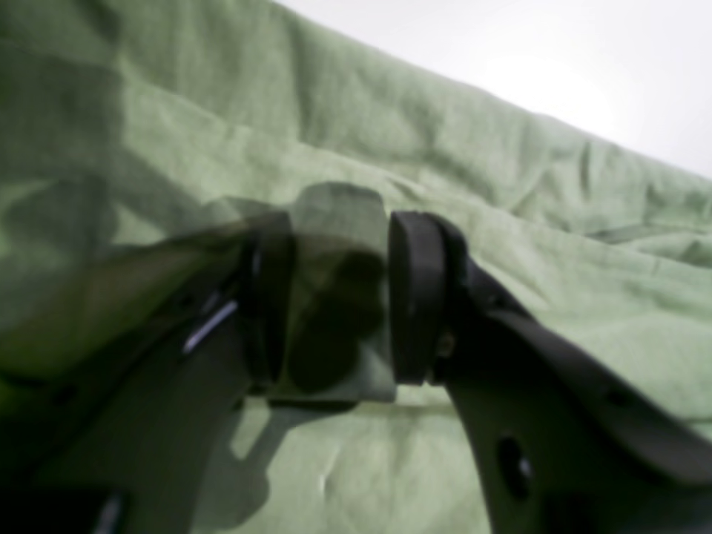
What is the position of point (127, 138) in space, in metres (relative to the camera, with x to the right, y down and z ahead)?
(-0.060, -0.034, 0.105)

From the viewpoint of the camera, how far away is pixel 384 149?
132mm

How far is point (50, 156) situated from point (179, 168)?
3.0 cm

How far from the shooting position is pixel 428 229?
0.312 feet

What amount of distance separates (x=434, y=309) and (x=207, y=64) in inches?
3.59

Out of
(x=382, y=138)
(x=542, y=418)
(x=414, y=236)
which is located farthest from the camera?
(x=382, y=138)

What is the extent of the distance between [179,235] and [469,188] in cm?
9.8

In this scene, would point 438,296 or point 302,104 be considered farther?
point 302,104

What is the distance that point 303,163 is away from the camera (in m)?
0.124

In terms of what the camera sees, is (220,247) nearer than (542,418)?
No

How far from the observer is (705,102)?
7.53 inches

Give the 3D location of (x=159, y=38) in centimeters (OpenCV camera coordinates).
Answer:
(-5.3, -6.2, 10.8)

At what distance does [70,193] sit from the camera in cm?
10.2

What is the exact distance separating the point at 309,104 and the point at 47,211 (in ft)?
0.249

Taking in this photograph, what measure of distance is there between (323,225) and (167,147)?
0.157ft

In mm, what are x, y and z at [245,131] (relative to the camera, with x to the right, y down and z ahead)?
(-32, -39, 117)

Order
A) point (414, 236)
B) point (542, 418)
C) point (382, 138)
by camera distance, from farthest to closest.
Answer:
point (382, 138) > point (414, 236) > point (542, 418)

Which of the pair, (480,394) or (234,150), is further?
(234,150)

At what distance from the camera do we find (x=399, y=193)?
0.438 ft

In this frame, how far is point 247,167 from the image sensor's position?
117 mm

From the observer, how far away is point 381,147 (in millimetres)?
131

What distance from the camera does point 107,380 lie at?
6.1 cm
